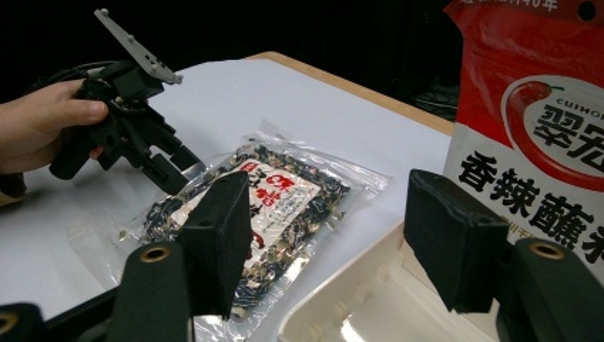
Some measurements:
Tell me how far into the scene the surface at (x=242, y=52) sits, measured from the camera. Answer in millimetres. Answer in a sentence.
From the viewpoint of this photo, the surface at (x=242, y=52) is 1505 mm away.
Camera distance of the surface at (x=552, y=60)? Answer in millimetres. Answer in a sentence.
Relative to the camera, the surface at (x=552, y=60) sits at a depth of 161 mm.
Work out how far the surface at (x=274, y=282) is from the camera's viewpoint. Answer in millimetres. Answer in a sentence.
From the viewpoint of this photo, the surface at (x=274, y=282) is 249 mm away.
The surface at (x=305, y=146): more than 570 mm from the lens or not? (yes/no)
no
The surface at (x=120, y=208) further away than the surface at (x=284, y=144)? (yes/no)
no
